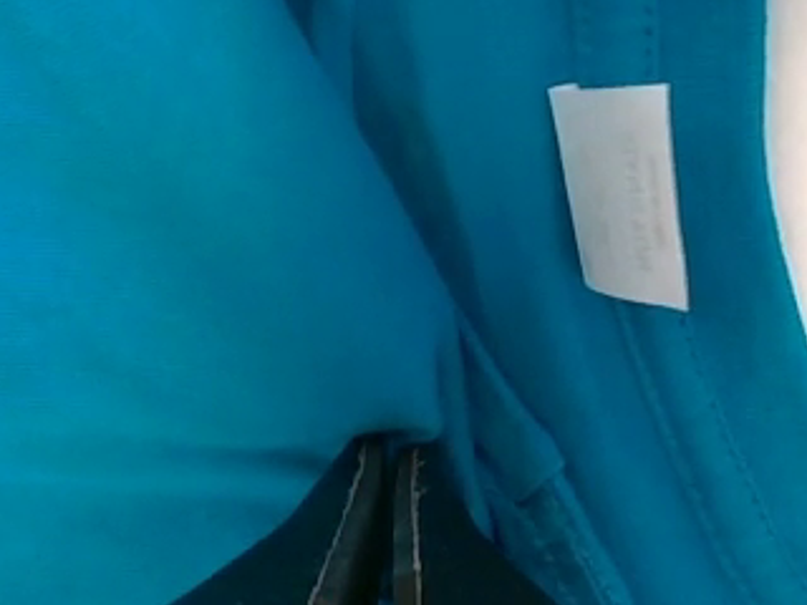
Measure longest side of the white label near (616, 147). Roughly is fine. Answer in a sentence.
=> Measured end to end, the white label near (616, 147) is approximately 0.03 metres.
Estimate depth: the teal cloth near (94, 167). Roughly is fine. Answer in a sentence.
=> Measured from the camera, the teal cloth near (94, 167) is 0.13 metres away.
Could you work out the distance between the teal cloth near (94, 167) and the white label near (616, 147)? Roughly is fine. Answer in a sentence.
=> The teal cloth near (94, 167) and the white label near (616, 147) sit about 0.07 metres from each other.
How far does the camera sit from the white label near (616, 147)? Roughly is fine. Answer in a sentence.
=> In camera coordinates, the white label near (616, 147) has a depth of 0.12 metres.
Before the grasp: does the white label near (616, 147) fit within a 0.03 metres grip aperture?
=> Yes.
